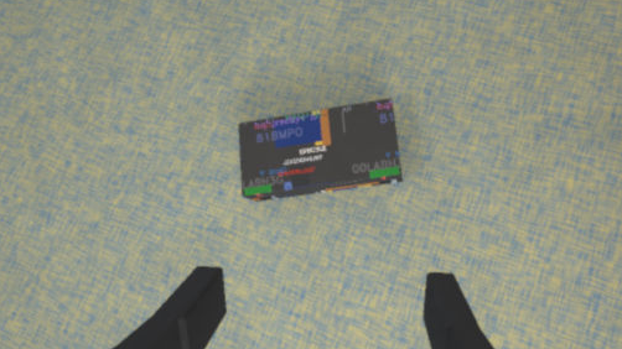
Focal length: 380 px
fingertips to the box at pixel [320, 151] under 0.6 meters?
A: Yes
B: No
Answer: A
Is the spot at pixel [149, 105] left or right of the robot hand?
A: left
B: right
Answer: A
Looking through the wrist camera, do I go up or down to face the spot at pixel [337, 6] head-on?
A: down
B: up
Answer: B
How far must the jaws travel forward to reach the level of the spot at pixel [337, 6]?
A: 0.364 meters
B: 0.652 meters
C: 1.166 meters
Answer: A
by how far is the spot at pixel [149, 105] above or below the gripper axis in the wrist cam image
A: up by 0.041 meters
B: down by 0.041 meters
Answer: A
